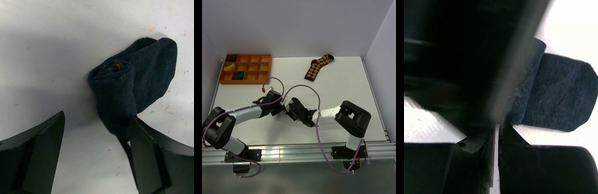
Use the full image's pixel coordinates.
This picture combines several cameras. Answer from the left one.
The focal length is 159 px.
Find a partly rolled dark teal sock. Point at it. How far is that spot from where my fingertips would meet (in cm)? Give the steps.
Where the fingertips would meet: pixel (96, 116), depth ≈ 14.9 cm
Partly rolled dark teal sock: pixel (136, 85), depth ≈ 17.5 cm
Forward = object depth − fingertip depth = 17.5 − 14.9 = 2.6 cm
Right of the fingertips ≈ 4.2 cm
Down from the fingertips ≈ -3.2 cm
Distance = √(forward² + right² + down²) = √(2.6² + 4.2² + (-3.2)²) = 5.9 cm
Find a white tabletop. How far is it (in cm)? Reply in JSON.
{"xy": [31, 52], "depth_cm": 12.6}
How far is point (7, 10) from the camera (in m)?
0.11
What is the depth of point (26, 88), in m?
0.13
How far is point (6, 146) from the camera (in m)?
0.07
